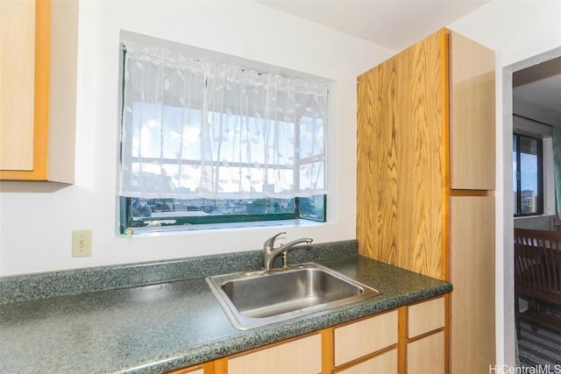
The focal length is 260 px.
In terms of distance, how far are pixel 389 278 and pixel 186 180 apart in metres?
1.19

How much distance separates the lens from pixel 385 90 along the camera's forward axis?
1.63m

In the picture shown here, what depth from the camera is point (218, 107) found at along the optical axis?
1.50 meters

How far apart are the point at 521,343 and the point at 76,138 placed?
356cm

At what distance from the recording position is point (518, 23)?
145 centimetres

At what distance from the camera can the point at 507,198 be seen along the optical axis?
4.99 feet

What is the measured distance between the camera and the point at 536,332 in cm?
244

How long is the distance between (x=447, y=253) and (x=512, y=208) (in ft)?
2.02

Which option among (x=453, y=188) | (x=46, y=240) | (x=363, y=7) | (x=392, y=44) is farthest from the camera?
(x=392, y=44)

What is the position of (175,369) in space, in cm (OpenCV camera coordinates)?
(-29, 50, 72)

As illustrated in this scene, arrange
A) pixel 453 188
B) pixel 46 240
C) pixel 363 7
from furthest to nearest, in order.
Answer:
pixel 363 7
pixel 453 188
pixel 46 240

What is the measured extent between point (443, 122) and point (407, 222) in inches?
22.2

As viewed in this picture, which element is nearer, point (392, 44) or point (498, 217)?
point (498, 217)

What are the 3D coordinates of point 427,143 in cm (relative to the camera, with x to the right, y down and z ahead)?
(77, -23, 137)

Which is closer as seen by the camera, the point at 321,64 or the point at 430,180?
the point at 430,180

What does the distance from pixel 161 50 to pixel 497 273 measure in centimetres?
226

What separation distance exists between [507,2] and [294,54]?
123 cm

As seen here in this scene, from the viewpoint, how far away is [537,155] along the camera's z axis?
3.63m

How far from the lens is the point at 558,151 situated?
3.57 m

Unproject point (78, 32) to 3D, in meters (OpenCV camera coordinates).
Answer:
(-0.90, -0.69, 1.17)

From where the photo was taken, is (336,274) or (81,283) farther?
(336,274)

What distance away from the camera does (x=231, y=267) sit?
143 centimetres

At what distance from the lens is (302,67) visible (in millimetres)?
1681
